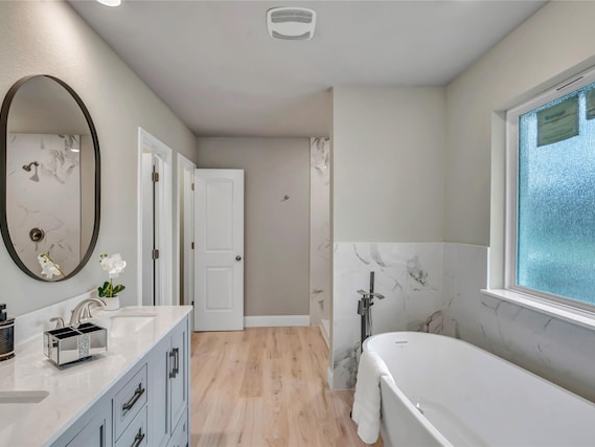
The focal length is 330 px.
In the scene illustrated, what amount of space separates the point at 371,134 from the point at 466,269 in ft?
4.31

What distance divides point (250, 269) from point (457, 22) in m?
3.46

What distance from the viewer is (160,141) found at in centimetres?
299

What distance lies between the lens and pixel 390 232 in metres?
2.80

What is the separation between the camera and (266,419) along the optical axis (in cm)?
238

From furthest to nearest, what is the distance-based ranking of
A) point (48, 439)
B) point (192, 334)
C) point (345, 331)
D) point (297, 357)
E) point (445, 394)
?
point (192, 334) → point (297, 357) → point (345, 331) → point (445, 394) → point (48, 439)

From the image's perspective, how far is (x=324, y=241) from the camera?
4.48m

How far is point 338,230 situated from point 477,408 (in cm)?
151

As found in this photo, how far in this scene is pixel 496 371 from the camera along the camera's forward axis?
1821mm

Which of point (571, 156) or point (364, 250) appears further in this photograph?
point (364, 250)

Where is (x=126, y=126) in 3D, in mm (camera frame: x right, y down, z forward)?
(-1196, -679, 2311)

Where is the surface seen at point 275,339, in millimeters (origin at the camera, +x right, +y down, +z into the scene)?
(-261, 1390, 3954)

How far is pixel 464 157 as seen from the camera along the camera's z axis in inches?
99.4

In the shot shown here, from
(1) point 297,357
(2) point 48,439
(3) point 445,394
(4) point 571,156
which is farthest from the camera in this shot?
(1) point 297,357

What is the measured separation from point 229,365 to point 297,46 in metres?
2.86

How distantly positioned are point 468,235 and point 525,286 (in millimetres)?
521

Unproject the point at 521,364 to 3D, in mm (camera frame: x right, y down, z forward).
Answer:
(1294, 816, 1896)

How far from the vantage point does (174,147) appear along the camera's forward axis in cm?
343

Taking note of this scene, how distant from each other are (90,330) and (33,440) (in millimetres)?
524

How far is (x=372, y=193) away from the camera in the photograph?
2792mm

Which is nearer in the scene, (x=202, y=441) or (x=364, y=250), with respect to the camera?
(x=202, y=441)

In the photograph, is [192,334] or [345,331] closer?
[345,331]

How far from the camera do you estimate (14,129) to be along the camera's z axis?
1.35 m
